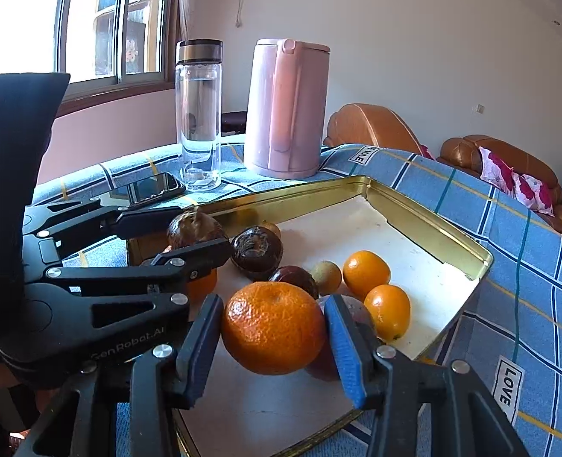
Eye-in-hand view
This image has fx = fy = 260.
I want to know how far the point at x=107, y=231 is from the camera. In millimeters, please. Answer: 141 millimeters
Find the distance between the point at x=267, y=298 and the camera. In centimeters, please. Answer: 10.8 centimeters
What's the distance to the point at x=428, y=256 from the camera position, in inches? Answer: 10.1 inches
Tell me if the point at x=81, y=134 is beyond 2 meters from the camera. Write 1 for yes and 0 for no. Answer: 0
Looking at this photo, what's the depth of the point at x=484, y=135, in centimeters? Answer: 208.0 centimeters
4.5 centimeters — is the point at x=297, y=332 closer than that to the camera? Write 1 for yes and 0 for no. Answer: 0
